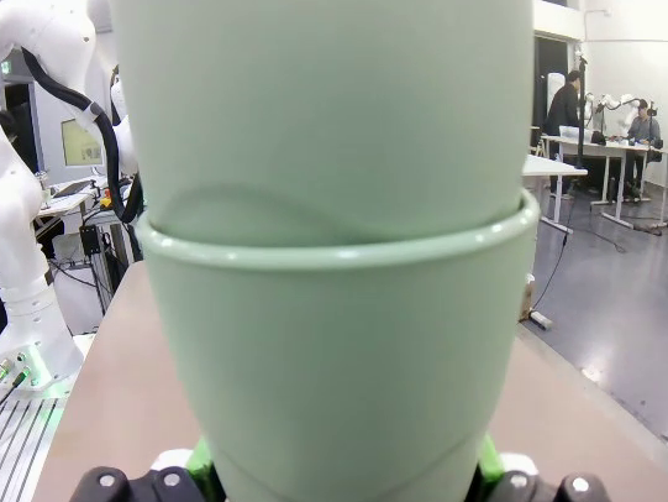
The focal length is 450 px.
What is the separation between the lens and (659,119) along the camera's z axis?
440.0cm

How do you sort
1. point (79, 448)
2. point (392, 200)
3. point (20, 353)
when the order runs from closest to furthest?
1. point (392, 200)
2. point (79, 448)
3. point (20, 353)

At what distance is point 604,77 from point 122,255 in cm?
647.5

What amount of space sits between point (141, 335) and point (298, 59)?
671 mm

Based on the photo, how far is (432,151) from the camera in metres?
0.053

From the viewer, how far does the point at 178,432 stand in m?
0.429

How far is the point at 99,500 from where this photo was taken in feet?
0.245

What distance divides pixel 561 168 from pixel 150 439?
2.259 meters

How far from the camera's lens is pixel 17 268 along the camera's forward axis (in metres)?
0.645

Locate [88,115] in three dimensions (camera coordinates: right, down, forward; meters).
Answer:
(-0.413, -0.235, 0.652)

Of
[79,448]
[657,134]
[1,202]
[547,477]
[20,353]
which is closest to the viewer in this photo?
[547,477]

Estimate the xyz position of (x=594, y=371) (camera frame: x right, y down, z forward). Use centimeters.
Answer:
(129.5, 57.4, 188.4)

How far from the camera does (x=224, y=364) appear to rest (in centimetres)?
6.5

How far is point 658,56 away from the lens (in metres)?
4.177

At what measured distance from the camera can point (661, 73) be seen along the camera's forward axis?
13.829 ft

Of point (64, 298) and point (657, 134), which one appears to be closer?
point (64, 298)

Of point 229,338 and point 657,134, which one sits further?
point 657,134

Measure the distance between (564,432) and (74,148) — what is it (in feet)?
11.804

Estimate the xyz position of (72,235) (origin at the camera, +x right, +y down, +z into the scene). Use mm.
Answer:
(-1589, -113, 2387)

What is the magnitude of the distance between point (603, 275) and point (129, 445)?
338.1 cm

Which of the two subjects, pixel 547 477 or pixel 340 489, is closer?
pixel 340 489

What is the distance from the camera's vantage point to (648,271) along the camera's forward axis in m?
2.923
